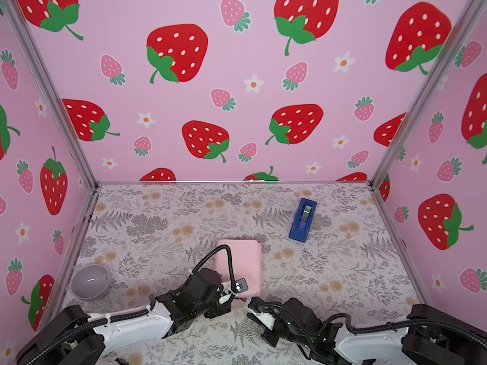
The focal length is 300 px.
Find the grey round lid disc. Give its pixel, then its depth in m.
(88, 282), 0.934 m
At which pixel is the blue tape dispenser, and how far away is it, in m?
(302, 221), 1.048 m
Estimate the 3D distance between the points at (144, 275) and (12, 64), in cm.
70.5
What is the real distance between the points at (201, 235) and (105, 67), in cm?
62.5
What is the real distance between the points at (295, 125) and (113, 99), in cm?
63.5
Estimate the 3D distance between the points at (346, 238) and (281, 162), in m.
0.383
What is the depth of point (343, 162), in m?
1.208
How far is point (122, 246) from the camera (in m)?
1.046
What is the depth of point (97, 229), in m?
1.092
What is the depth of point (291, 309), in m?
0.622
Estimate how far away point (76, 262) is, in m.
1.016
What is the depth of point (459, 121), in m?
0.837
